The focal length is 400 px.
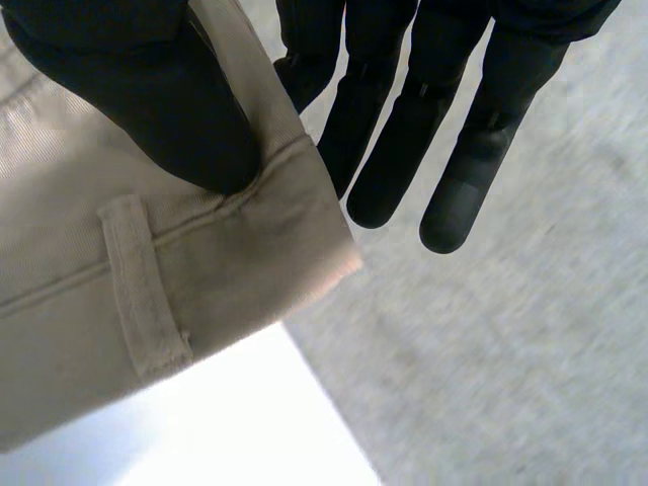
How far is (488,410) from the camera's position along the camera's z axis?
1.978 feet

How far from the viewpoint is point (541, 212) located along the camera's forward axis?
56.8 centimetres

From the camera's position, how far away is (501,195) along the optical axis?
585 millimetres

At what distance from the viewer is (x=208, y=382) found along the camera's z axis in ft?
1.961

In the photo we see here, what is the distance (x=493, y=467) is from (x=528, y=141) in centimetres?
49.3

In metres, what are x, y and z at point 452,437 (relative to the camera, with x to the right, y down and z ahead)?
(0.207, 0.312, 0.623)

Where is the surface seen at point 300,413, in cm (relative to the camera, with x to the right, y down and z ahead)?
(-3.3, 28.6, 65.4)

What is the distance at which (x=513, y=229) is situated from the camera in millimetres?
581

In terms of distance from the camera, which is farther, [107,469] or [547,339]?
[547,339]

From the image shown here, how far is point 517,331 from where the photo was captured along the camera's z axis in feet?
1.919

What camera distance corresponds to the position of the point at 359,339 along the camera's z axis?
2.182 ft

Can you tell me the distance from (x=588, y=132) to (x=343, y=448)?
2.004ft

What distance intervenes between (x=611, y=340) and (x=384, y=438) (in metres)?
0.371

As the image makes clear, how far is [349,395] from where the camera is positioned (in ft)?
2.222

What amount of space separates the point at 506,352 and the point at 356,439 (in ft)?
0.951

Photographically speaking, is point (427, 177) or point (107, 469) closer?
point (107, 469)

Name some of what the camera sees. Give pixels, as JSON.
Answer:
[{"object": "trousers", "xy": [61, 335]}]

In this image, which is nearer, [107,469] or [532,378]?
[107,469]
